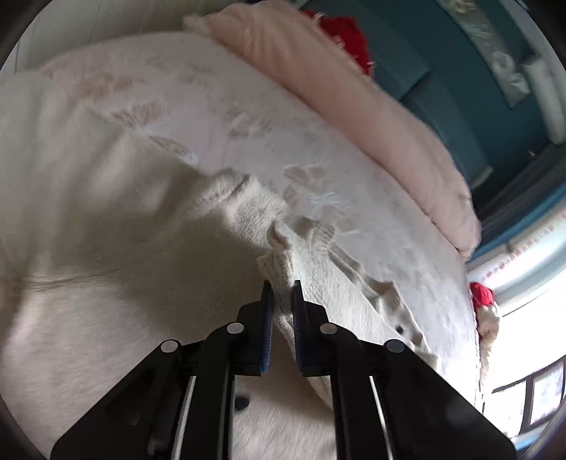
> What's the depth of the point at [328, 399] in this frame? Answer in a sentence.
I'd say 14.6 cm.
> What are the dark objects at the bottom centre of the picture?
Black gripper fingers
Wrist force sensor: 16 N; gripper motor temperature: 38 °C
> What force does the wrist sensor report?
16 N
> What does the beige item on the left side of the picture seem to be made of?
It seems to be made of soft fabric.
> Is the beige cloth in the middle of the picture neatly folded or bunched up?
Bunched up
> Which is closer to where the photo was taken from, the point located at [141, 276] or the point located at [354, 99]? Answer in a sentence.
The point located at [141, 276] is the nearer one.
